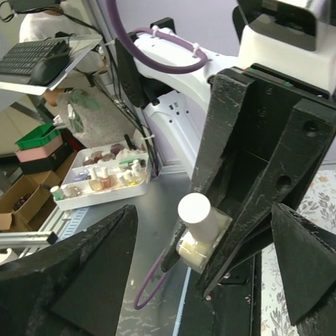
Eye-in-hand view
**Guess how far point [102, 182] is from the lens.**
34.9 in.

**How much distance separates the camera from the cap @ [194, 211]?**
5.6 in.

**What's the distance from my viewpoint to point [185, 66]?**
13.4 in.

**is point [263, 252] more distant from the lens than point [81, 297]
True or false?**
True.

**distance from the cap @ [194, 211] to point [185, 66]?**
9.4 in.

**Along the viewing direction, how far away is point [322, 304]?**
3.1 in.

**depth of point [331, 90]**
6.2 in.

